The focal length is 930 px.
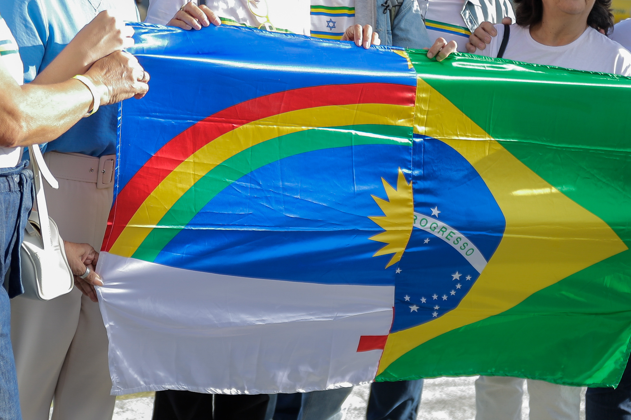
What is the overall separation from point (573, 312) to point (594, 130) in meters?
0.57

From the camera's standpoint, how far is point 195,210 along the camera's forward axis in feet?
8.80

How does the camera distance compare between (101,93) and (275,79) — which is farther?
(275,79)

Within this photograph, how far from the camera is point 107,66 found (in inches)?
81.8

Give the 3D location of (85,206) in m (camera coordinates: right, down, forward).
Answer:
(-0.64, -0.01, 2.63)

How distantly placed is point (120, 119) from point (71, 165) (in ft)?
0.64

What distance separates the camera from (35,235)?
7.00 ft

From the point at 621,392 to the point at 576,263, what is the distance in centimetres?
54

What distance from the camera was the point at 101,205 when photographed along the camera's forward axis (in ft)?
8.66

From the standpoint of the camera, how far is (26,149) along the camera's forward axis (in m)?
2.11

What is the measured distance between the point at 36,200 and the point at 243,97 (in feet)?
2.55

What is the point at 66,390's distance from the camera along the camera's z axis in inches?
106

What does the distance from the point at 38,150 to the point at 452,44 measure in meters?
1.46

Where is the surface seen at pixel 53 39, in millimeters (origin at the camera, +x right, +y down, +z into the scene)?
(-688, -451, 2458)

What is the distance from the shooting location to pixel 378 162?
2826mm

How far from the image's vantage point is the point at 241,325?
2.74m

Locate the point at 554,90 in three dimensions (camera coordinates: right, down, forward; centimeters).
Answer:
(75, -37, 288)

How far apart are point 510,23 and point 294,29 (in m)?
0.76

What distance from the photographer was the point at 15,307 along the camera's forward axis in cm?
253

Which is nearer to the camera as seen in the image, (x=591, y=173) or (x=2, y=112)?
(x=2, y=112)

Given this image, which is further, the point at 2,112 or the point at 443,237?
the point at 443,237
